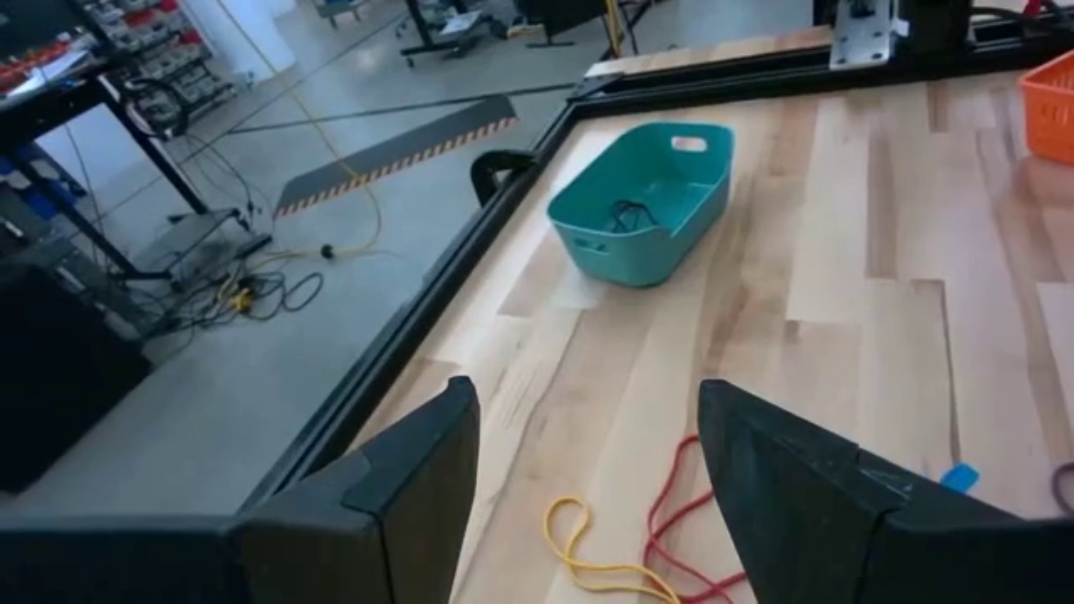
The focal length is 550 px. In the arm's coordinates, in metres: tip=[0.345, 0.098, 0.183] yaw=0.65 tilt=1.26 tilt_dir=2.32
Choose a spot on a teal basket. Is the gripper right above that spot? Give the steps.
Teal basket: pixel (643, 202)
Where the gripper would land: below the image
Error right in the image ~ 0.033 m
Error up in the image ~ 0.372 m
Image right, in the arm's axes = (cos(yaw), sin(yaw)) = (cos(0.65), sin(0.65)) = (0.796, 0.605)
Image up, in the arm's axes = (-sin(yaw), cos(yaw)) = (-0.605, 0.796)
Move = error right * image right + error up * image up = 0.033 * (0.796, 0.605) + 0.372 * (-0.605, 0.796) = (-0.199, 0.316) m
Target = tip + move = (0.345, 0.098) + (-0.199, 0.316) = (0.146, 0.414) m
Length of the move = sqrt((-0.199)**2 + 0.316**2) = 0.373 m
Lined up (within 0.02 m)? 0.373 >= 0.02, so no
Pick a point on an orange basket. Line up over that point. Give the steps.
Orange basket: pixel (1046, 84)
Where the gripper would land: below the image
Error right in the image ~ 0.298 m
Error up in the image ~ 0.296 m
Image right, in the arm's axes = (cos(yaw), sin(yaw)) = (cos(0.65), sin(0.65)) = (0.796, 0.605)
Image up, in the arm's axes = (-sin(yaw), cos(yaw)) = (-0.605, 0.796)
Move = error right * image right + error up * image up = 0.298 * (0.796, 0.605) + 0.296 * (-0.605, 0.796) = (0.058, 0.416) m
Target = tip + move = (0.345, 0.098) + (0.058, 0.416) = (0.403, 0.514) m
Length of the move = sqrt(0.058**2 + 0.416**2) = 0.420 m
Already lined up (within 0.02 m)? 0.420 >= 0.02, so no
